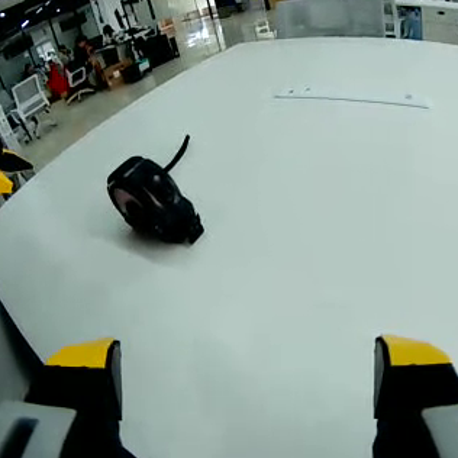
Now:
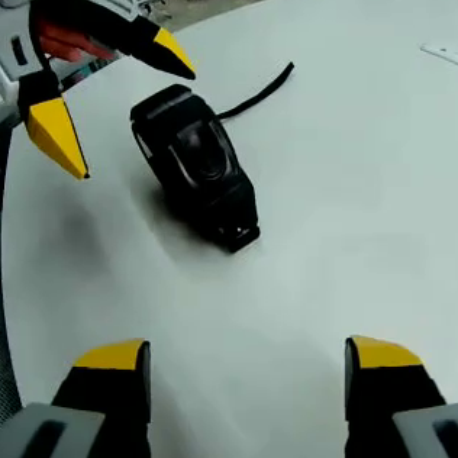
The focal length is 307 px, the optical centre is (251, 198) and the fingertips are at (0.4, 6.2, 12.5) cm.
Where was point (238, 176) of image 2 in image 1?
[181, 198]
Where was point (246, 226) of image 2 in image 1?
[195, 225]
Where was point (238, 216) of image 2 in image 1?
[189, 220]
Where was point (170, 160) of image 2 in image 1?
[145, 196]
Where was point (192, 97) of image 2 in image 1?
[145, 161]
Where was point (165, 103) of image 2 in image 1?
[132, 166]
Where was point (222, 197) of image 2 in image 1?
[177, 211]
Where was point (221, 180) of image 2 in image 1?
[174, 202]
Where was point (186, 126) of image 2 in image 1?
[151, 173]
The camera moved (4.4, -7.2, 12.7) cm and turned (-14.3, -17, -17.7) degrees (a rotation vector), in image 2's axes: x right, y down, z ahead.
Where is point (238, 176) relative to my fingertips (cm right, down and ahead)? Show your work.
In image 1: (181, 198)
Lens distortion: small
Corrected for the turn = (181, 198) rotated by (14.3, 17, 17.7) degrees = (287, 114)
Shift in y = 114 - 176 = -62 px
Pixels from centre = 114 - 198 = -84 px
Depth = (focal length · move down - pixels from centre · move ahead) / shift = (307 · (-7.2) - (-84) · 12.7) / (-62) = (-2210.4 - (-1066.8)) / (-62) = -1143.6 / (-62) = 18.4 cm
Right of the camera = (x - centre x) · depth / focal length = (238 - 251) · 18.4 / 307 = -0.8 cm
Down from the camera = (y - centre y) · depth / focal length = (176 - 198) · 18.4 / 307 = -1.3 cm
Offset = (right, down, depth) - fingertips = (-0.8, -1.3, 18.4) - (0.4, 6.2, 12.5) = (-1.2, -7.5, 5.9) cm
Between the fingers? no
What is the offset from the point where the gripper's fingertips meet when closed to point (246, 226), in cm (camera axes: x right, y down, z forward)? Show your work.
In image 1: (195, 225)
Lens distortion: small
Corrected for the turn = (195, 225) rotated by (14.3, 17, 17.7) degrees = (292, 144)
Shift in y = 144 - 226 = -82 px
Pixels from centre = 144 - 198 = -54 px
Depth = (focal length · move down - pixels from centre · move ahead) / shift = (307 · (-7.2) - (-54) · 12.7) / (-82) = (-2210.4 - (-685.8)) / (-82) = -1524.6 / (-82) = 18.6 cm
Right of the camera = (x - centre x) · depth / focal length = (246 - 251) · 18.6 / 307 = -0.3 cm
Down from the camera = (y - centre y) · depth / focal length = (226 - 198) · 18.6 / 307 = 1.7 cm
Offset = (right, down, depth) - fingertips = (-0.3, 1.7, 18.6) - (0.4, 6.2, 12.5) = (-0.7, -4.5, 6.1) cm
Between the fingers? no
